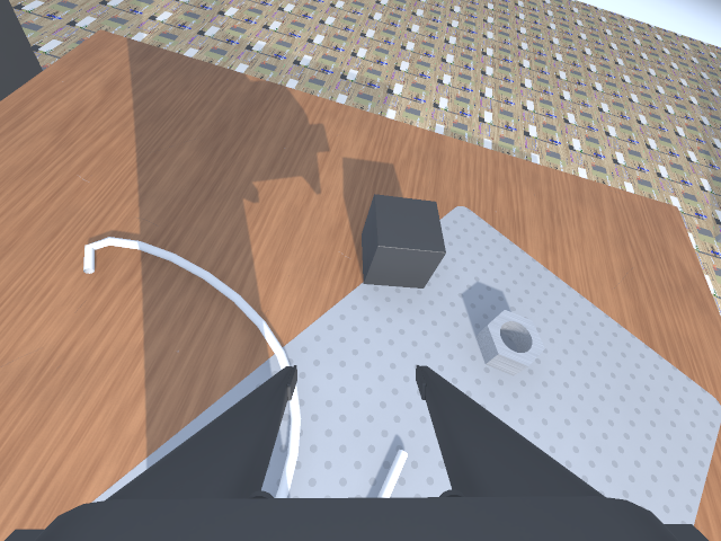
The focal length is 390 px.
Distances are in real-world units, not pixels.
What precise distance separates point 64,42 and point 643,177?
2999 mm

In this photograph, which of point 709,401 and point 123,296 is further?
point 709,401

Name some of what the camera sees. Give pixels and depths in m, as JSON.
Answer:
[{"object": "nut", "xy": [518, 335], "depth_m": 0.295}, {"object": "block", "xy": [401, 241], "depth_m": 0.271}]

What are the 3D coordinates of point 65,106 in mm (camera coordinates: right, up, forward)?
(-264, 147, 349)

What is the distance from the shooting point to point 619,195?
43.9 centimetres

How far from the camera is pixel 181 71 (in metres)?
0.409

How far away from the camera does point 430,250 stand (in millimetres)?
272

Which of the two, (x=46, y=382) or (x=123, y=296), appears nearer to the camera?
(x=46, y=382)

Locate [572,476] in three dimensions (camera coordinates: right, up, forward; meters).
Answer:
(0.046, -0.044, 0.084)

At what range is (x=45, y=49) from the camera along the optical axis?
69.10 inches

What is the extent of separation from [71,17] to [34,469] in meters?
2.528

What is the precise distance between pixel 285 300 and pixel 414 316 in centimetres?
9.8

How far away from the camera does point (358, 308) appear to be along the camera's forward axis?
29.2cm

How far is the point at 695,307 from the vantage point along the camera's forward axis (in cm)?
36.4

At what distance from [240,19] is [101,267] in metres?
2.477

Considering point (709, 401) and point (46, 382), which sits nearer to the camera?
point (46, 382)

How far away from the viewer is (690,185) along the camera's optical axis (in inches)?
85.95

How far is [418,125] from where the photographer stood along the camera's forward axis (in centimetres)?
199.1
